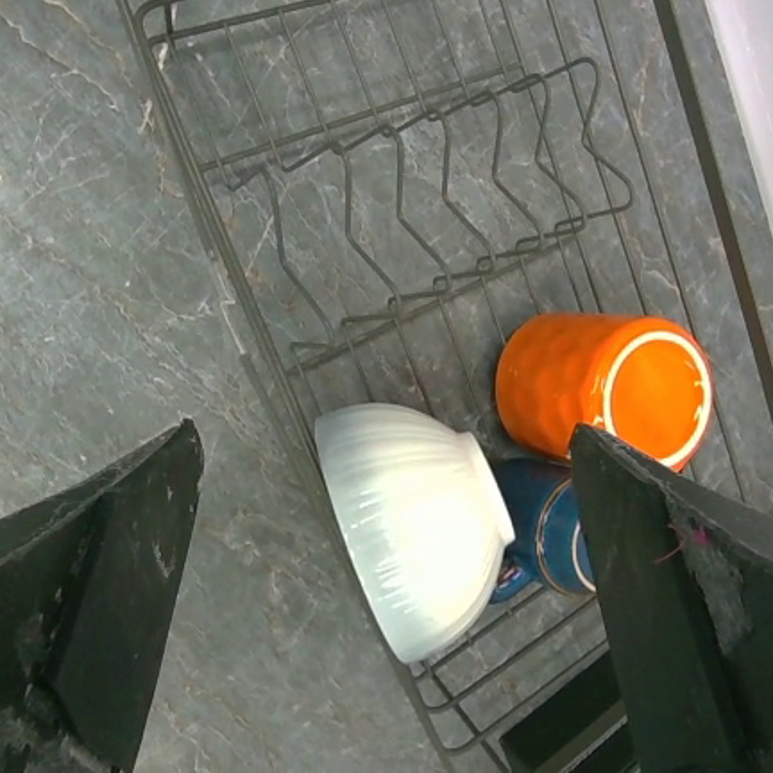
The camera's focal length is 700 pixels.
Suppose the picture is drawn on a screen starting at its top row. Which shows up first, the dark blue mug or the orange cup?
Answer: the orange cup
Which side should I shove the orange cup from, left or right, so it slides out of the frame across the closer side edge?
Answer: left
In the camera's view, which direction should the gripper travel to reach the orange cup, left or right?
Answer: right
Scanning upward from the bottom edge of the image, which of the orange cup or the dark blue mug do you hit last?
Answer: the orange cup
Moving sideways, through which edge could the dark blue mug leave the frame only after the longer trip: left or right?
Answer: left
